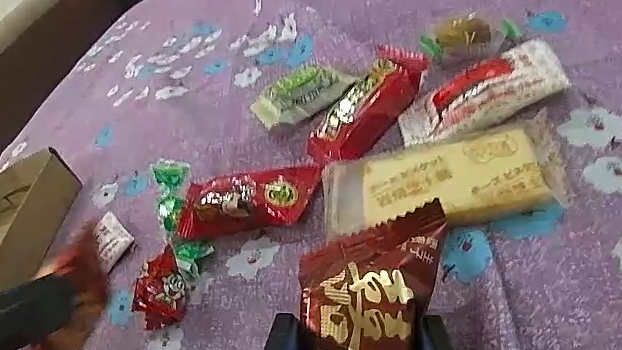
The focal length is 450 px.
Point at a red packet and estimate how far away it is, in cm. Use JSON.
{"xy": [379, 97], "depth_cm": 19.3}
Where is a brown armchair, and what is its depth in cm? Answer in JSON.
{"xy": [6, 74], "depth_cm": 107.7}
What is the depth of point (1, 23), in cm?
107.7
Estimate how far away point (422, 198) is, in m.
0.155
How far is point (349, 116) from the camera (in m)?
0.194
